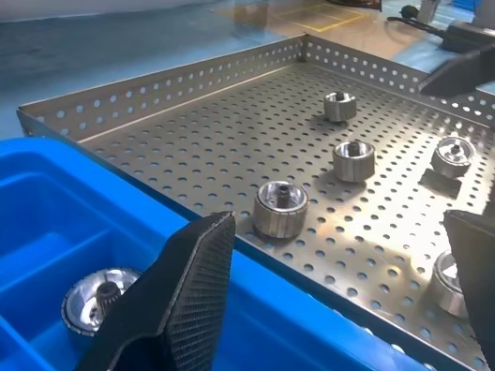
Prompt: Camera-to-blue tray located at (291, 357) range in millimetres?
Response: 134 mm

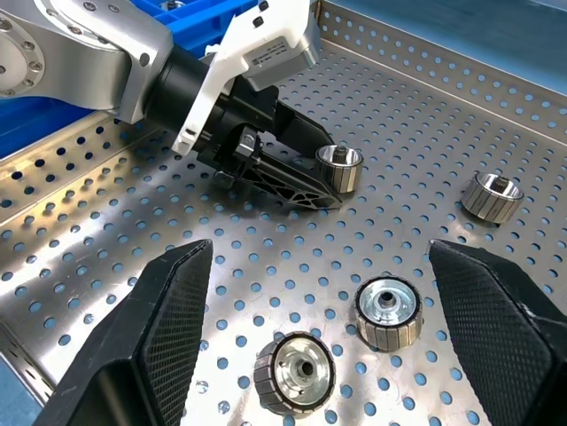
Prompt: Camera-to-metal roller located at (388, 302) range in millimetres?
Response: 184 mm

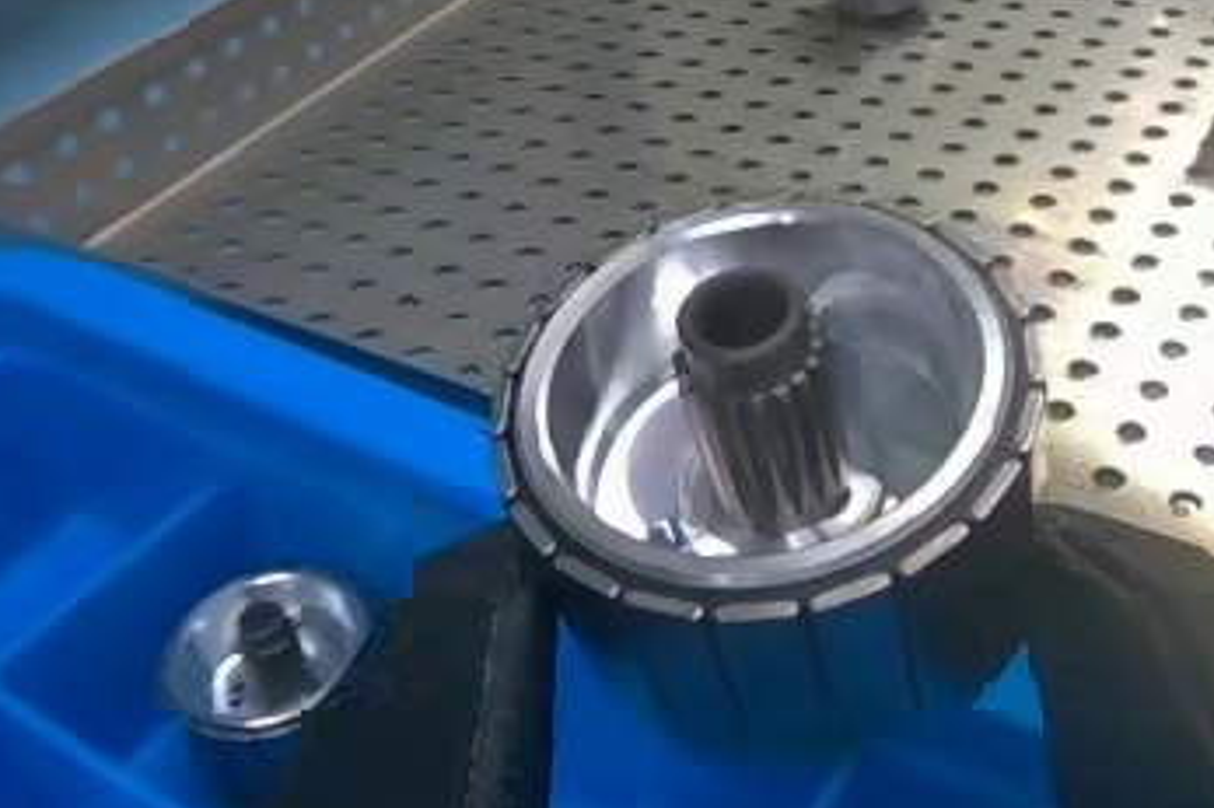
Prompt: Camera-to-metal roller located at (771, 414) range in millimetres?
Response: 90 mm

